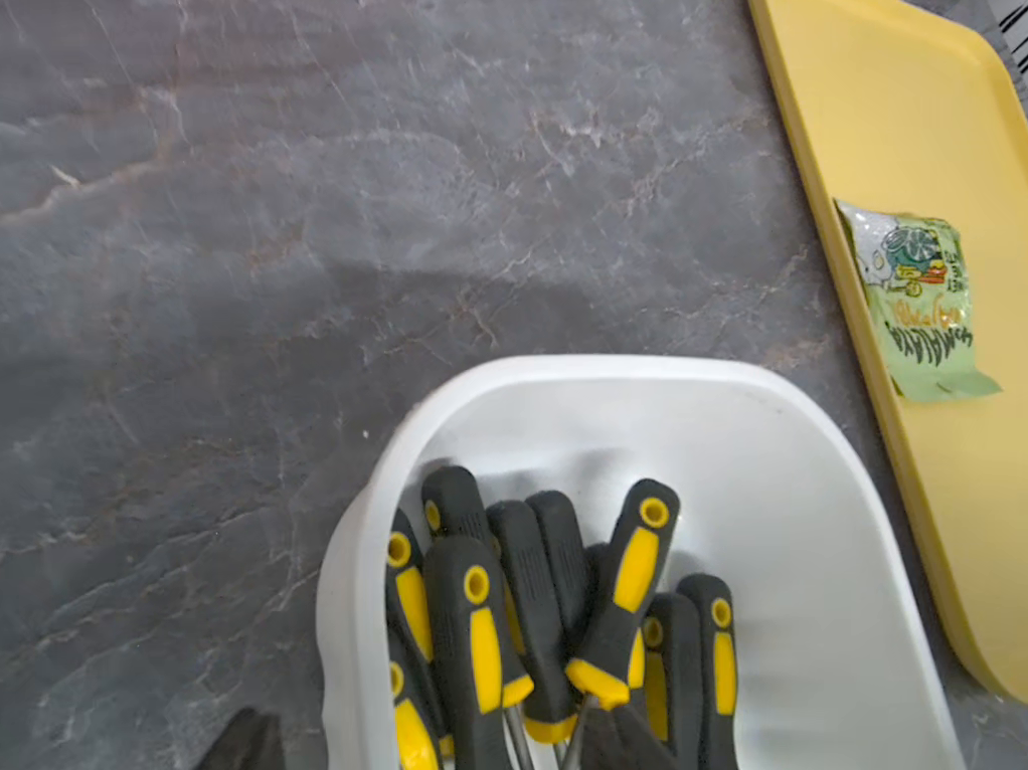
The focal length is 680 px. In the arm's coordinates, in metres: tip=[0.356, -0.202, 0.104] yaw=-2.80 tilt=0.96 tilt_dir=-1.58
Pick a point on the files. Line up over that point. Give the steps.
Files: pixel (477, 663)
Going straight down, the gripper lands at: (365, 722)
Gap right in the image ≈ 0.043 m
Gap up in the image ≈ 0.009 m
Image right, in the arm's axes = (cos(yaw), sin(yaw)) = (cos(-2.80), sin(-2.80)) = (-0.942, -0.335)
Image up, in the arm's axes = (-sin(yaw), cos(yaw)) = (0.335, -0.942)
Move = gap right × image right + gap up × image up = 0.043 × (-0.942, -0.335) + 0.009 × (0.335, -0.942) = (-0.037, -0.023) m
Target = tip + move = (0.356, -0.202) + (-0.037, -0.023) = (0.319, -0.225) m
Distance to move = √((-0.037)² + (-0.023)²) = 0.044 m
Lined up before the move (within 0.02 m)? 0.044 ≥ 0.02, so no
